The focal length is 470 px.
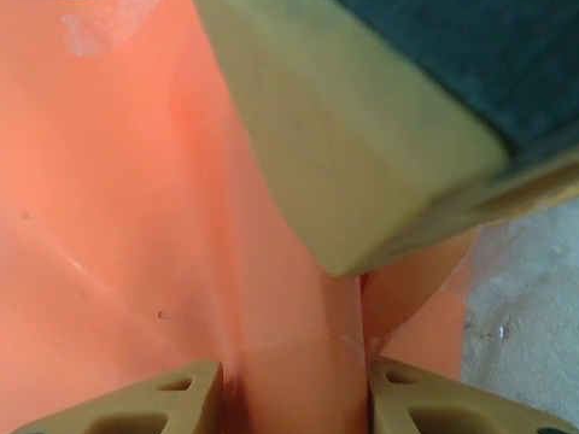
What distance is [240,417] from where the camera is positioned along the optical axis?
0.084m

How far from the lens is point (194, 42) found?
10.7 cm

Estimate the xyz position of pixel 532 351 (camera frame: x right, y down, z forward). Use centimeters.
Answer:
(6.6, 3.6, 12.8)

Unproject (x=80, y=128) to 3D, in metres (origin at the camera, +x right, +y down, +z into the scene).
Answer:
(-0.056, -0.024, 0.124)

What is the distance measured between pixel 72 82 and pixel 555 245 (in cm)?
14.0

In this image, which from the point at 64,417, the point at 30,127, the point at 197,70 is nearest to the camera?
the point at 64,417

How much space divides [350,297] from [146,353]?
54 millimetres

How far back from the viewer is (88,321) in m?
0.114

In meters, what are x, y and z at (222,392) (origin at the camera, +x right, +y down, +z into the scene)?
(-0.013, 0.033, 0.088)

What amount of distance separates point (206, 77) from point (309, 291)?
0.054 m

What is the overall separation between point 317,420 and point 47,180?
9.5cm

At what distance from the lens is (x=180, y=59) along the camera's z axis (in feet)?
0.363

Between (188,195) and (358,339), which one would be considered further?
(188,195)

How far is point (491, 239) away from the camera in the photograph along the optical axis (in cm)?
13.8

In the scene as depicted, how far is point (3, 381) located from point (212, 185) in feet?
0.284

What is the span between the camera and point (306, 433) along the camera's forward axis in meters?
0.073

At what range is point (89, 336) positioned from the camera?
0.373 feet

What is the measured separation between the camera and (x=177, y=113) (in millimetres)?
110

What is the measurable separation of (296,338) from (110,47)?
0.097 meters

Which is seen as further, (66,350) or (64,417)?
(66,350)

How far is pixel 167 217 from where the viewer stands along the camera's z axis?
0.108 meters

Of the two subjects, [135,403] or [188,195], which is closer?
[135,403]

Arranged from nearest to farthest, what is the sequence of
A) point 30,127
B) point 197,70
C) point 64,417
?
point 64,417, point 197,70, point 30,127
